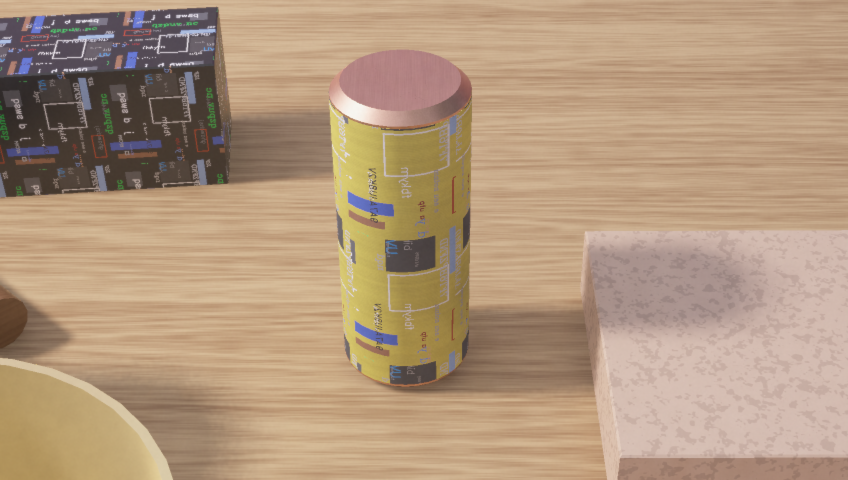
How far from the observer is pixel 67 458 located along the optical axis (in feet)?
1.407

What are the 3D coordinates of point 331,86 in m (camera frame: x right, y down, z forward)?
(-0.034, -0.057, 0.478)

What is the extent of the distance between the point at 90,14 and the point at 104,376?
20.9 cm

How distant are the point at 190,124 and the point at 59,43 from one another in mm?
76

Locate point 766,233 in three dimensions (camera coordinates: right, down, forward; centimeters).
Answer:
(15.0, -0.3, 56.4)

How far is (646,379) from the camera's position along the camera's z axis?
0.492m

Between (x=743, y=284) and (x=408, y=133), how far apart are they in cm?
16.8

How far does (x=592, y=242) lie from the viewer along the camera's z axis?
1.839 ft

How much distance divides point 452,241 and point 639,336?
8.4 cm

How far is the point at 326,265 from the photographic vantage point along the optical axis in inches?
23.80

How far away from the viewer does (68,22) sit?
0.652 metres

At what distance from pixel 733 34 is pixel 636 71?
0.078 metres

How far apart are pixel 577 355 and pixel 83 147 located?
26.6 cm

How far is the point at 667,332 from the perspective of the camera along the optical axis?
0.513m

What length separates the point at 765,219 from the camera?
24.80 inches

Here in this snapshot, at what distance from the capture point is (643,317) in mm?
520

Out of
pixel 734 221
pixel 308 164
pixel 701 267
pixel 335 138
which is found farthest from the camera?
pixel 308 164

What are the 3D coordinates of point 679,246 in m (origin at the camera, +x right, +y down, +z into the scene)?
(0.110, 0.003, 0.558)

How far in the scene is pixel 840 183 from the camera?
0.654 metres

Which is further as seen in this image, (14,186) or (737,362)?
(14,186)

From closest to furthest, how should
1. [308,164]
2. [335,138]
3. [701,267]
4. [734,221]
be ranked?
[335,138] → [701,267] → [734,221] → [308,164]
